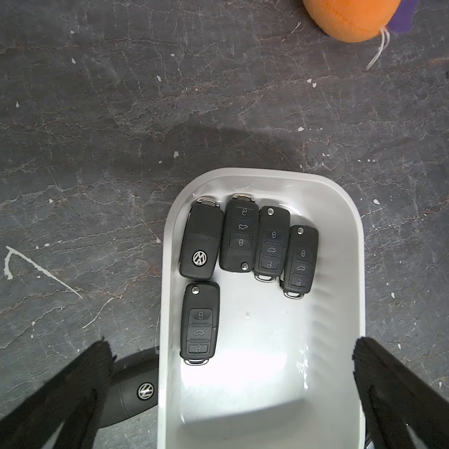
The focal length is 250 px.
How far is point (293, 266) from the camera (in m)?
0.244
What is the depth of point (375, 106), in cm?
30.0
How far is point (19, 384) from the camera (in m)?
0.202
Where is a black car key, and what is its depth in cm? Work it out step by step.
Position in the image: (199, 311)
Edge pixels: (198, 364), (201, 282)
Size in the image = √((201 - 198)² + (364 - 282)²) = 82 px
True size ≈ 7.0 cm
Distance from the camera = focal length × true size / size in the image = 250 × 7.0 / 82 = 21.3 cm
